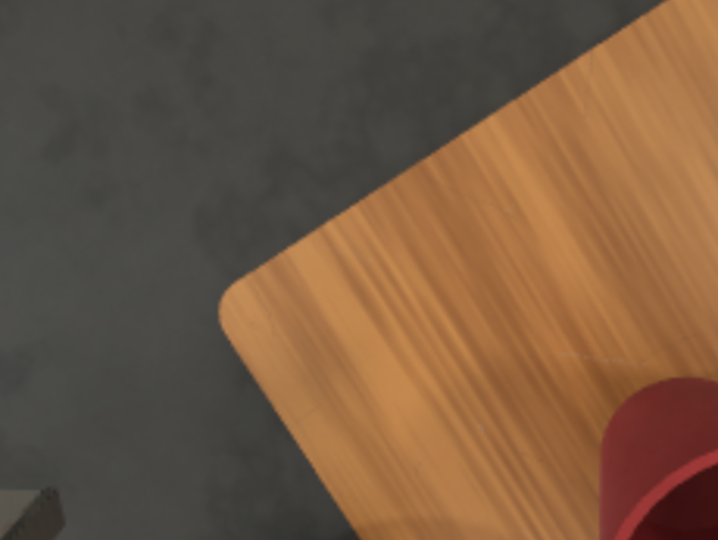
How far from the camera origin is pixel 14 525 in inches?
3.42

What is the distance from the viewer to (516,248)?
22.3cm

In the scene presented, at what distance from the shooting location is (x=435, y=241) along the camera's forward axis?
0.754ft

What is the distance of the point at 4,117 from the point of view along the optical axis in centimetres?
26.6

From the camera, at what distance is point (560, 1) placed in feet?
0.69

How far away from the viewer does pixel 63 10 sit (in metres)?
0.25
